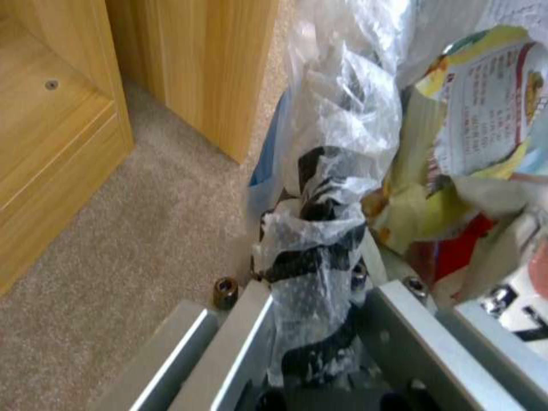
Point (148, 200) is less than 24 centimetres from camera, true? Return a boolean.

false

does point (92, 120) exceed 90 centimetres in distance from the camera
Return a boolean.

false

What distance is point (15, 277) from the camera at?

34.1 centimetres

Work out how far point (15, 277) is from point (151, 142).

22.9 centimetres

